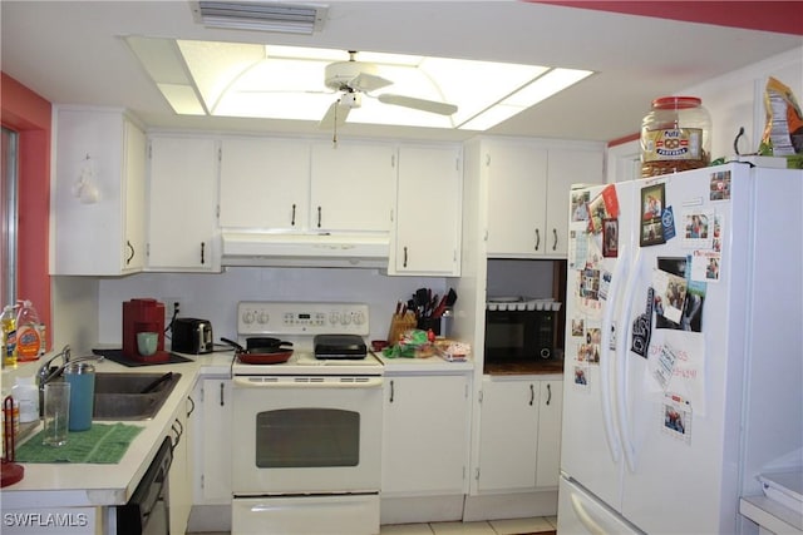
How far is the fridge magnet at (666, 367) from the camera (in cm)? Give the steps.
Endpoints: (669, 345), (659, 388)
Real size ~ 12.8 cm
Apparent size = sqrt((669 - 659)**2 + (388 - 345)**2) = 44 px
Focal length ~ 640 px
Depth = focal length * real size / apparent size = 640 * 12.8 / 44 = 186.2 cm
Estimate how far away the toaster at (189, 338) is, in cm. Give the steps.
Endpoints: (171, 336), (212, 336)
Real size ~ 23.0 cm
Apparent size = 212 - 171 = 41 px
Depth = focal length * real size / apparent size = 640 * 23.0 / 41 = 359.0 cm
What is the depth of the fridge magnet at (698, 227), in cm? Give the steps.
Endpoints: (696, 210), (696, 249)
Real size ~ 10.6 cm
Apparent size = 249 - 210 = 39 px
Depth = focal length * real size / apparent size = 640 * 10.6 / 39 = 173.9 cm
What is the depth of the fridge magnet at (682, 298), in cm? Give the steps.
Endpoints: (688, 255), (688, 331)
Real size ~ 21.0 cm
Apparent size = 331 - 255 = 76 px
Depth = focal length * real size / apparent size = 640 * 21.0 / 76 = 176.8 cm
